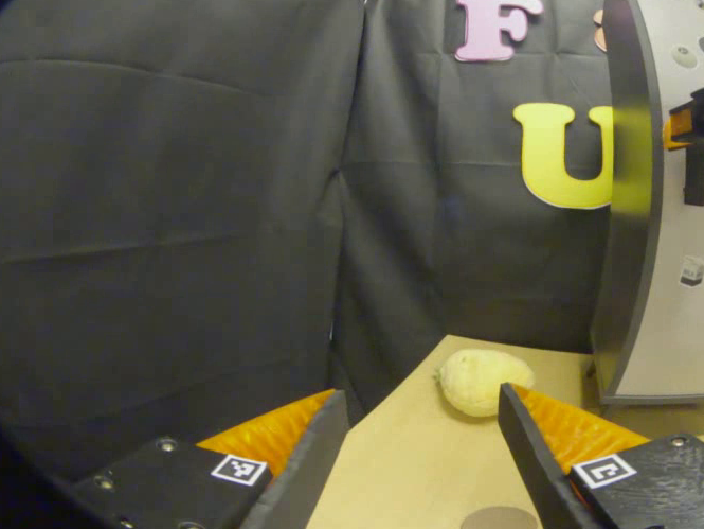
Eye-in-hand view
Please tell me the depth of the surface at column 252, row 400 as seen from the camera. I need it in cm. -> 87.4 cm.
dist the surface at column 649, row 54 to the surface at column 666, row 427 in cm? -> 76.7 cm.
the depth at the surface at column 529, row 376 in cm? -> 55.7 cm.
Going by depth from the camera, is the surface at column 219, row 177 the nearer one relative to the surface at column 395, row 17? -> Yep.
